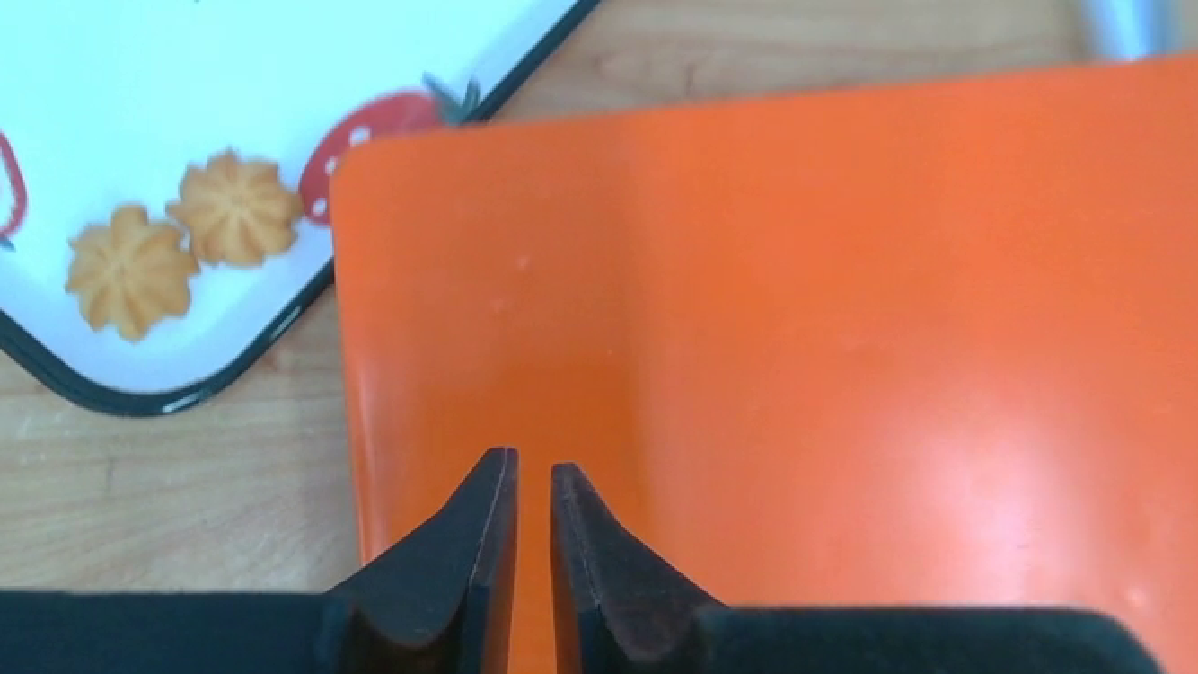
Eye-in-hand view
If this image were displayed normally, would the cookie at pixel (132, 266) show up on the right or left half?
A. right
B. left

B

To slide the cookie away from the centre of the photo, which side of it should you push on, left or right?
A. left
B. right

B

